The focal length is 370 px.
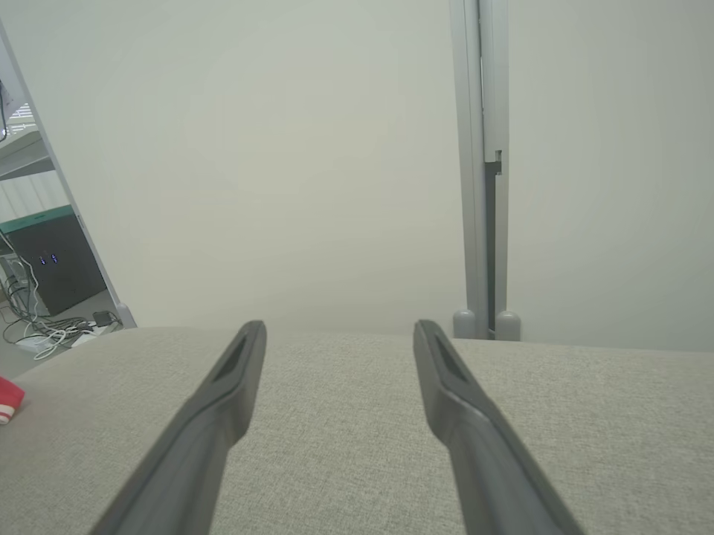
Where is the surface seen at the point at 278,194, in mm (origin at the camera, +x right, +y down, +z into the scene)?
(-150, -138, 703)

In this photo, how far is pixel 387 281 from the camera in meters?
0.693

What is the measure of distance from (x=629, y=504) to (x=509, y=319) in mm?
472

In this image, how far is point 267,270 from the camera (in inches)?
30.65

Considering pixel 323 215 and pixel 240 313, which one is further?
pixel 240 313

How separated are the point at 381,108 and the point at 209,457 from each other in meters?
0.599

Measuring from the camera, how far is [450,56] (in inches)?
21.12

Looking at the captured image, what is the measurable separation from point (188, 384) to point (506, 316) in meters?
0.509

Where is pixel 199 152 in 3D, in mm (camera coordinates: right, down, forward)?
(-313, -228, 727)

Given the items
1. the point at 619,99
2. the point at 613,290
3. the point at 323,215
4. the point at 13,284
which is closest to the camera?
the point at 619,99

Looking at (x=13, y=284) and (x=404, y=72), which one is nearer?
(x=404, y=72)

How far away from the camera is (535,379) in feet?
0.914

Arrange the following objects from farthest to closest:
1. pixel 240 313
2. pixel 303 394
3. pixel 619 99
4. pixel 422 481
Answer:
1. pixel 240 313
2. pixel 619 99
3. pixel 303 394
4. pixel 422 481

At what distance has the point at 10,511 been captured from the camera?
0.212 metres

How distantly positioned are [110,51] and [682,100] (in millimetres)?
933

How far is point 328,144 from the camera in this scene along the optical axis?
63.8 centimetres

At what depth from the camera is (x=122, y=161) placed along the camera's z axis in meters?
0.800

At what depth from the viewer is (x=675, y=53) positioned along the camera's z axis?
17.76 inches

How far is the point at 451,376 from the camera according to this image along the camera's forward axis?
0.083m

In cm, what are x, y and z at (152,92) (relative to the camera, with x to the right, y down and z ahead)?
(-39.8, -34.2, 71.1)

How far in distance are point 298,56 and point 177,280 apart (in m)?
0.585

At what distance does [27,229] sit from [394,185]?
1.828m

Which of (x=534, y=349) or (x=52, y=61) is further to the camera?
(x=52, y=61)
